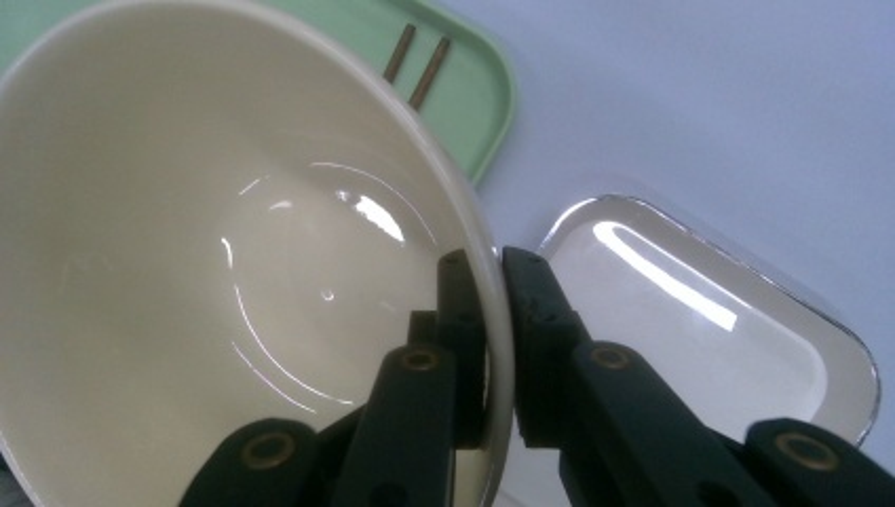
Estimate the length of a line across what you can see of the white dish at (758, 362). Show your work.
Physical size ~ 17.1 cm
Opposite edges: (551, 234), (863, 432)
Size in the image = sqrt((863 - 551)**2 + (432 - 234)**2) = 370 px
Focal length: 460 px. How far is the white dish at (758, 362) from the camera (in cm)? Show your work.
Depth = focal length * physical size / size in the image = 460 * 17.1 / 370 = 21.3 cm
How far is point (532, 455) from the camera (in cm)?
22.0
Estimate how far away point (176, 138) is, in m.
0.14
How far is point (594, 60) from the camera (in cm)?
21.2
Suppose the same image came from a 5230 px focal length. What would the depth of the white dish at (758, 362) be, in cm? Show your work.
Depth = focal length * physical size / size in the image = 5230 * 17.1 / 370 = 241.7 cm
